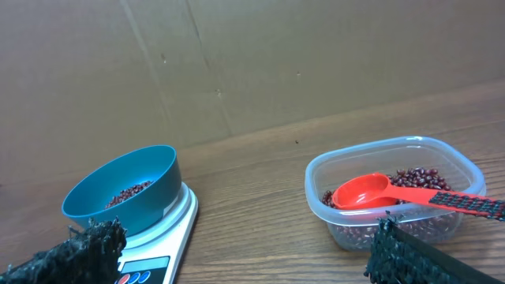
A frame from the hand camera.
Input: In the left-right direction, how far is the blue bowl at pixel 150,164 from the fingers? Give it in cm. Tell me briefly.
Output: Close to 18 centimeters to the left.
Input: The scoop at pixel 461,202 right of the gripper? Write 1 for yes and 0 for no.
Output: 1
Input: Along the gripper's forward direction, how far do the fingertips have left to the scoop at pixel 461,202? Give it in cm. Tell me briefly.
Output: The scoop at pixel 461,202: 9 centimeters.
